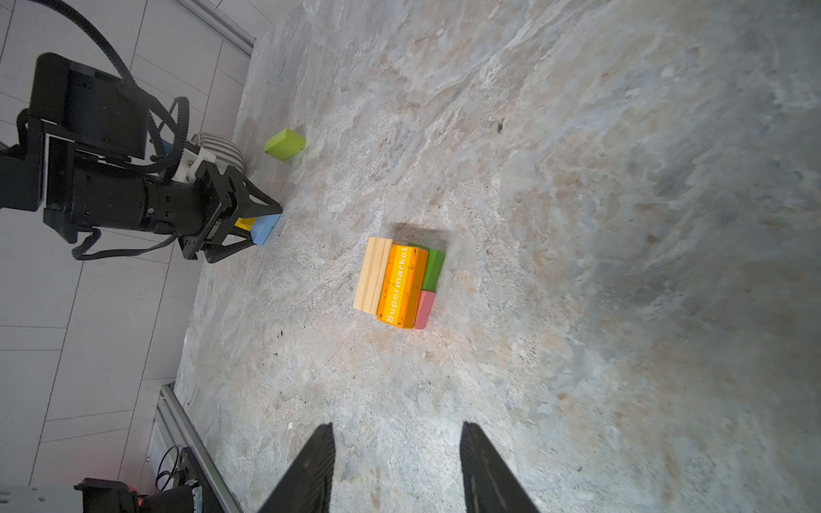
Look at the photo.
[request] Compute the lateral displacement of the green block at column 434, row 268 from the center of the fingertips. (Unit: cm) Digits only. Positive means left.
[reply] -3.3
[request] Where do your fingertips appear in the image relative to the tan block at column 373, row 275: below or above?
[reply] Below.
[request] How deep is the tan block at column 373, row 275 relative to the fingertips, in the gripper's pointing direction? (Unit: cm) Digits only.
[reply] 15.4
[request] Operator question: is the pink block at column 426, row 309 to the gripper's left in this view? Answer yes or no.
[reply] No.
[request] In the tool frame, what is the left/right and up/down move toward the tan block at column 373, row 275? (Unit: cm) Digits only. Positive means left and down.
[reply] [1.6, 2.0]
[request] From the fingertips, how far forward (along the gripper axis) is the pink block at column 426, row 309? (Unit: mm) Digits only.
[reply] 132
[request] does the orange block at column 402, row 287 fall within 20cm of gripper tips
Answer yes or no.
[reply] Yes.
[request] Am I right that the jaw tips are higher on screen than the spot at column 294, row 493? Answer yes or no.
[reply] Yes.
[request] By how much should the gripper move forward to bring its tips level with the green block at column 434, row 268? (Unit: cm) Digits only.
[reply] 14.3
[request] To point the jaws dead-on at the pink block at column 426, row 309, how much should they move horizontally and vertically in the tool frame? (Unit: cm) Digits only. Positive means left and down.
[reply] [-2.7, 3.8]
